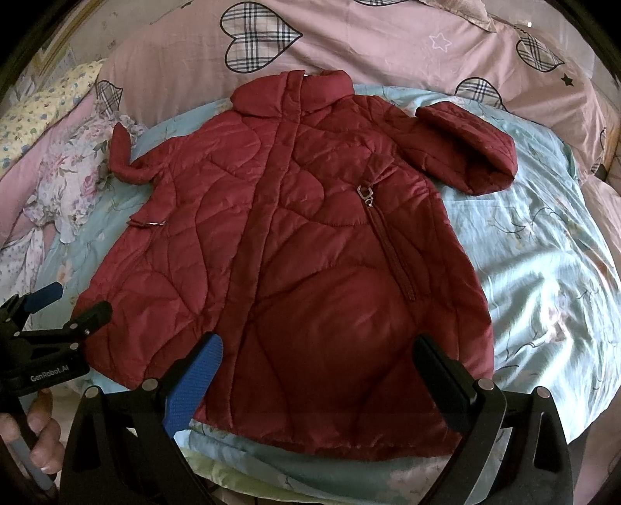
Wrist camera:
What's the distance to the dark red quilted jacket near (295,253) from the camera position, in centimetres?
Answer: 25.3
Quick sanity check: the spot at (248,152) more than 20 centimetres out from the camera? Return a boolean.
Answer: True
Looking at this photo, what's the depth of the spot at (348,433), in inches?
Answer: 5.5
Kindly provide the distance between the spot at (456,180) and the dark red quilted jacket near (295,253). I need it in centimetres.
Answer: 25.9
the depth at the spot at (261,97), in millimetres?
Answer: 415
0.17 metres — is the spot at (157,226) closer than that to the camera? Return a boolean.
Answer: False
